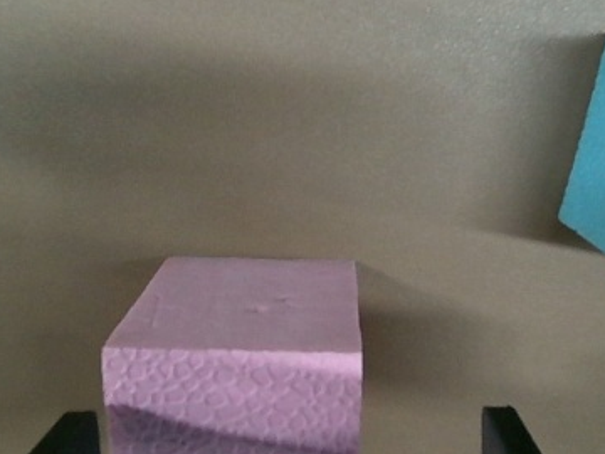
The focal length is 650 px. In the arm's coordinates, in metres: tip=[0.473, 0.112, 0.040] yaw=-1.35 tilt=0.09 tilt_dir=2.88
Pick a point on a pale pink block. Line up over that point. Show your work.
Pale pink block: at (234, 416)
Going straight down, the gripper lands at: (292, 417)
Offset right in the image ≈ -0.010 m
Offset up in the image ≈ 0.014 m
Image right, in the arm's axes = (cos(yaw), sin(yaw)) = (cos(-1.35), sin(-1.35)) = (0.219, -0.976)
Image up, in the arm's axes = (-sin(yaw), cos(yaw)) = (0.976, 0.219)
Move = offset right · image right + offset up · image up = -0.010 · (0.219, -0.976) + 0.014 · (0.976, 0.219) = (0.011, 0.013) m
New position = tip + move = (0.473, 0.112) + (0.011, 0.013) = (0.484, 0.125) m
Length of the move = √(0.011² + 0.013²) = 0.017 m
Lined up to begin with (within 0.02 m)? 0.017 < 0.02, so yes
